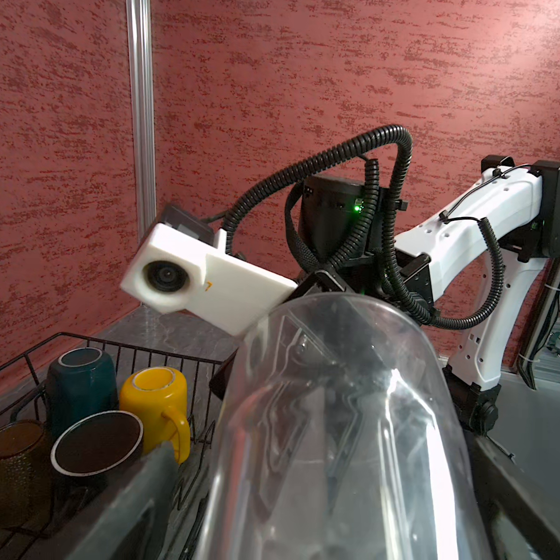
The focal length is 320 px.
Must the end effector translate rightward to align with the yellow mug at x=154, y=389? No
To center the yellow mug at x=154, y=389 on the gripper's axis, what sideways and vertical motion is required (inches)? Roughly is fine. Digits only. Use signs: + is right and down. -8, 8
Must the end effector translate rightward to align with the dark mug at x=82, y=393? No
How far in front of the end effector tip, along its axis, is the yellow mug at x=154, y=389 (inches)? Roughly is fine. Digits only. 10
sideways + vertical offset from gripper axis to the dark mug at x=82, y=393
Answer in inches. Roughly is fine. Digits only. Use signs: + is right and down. -12, 8
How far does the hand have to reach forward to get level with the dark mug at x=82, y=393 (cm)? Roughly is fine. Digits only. 24
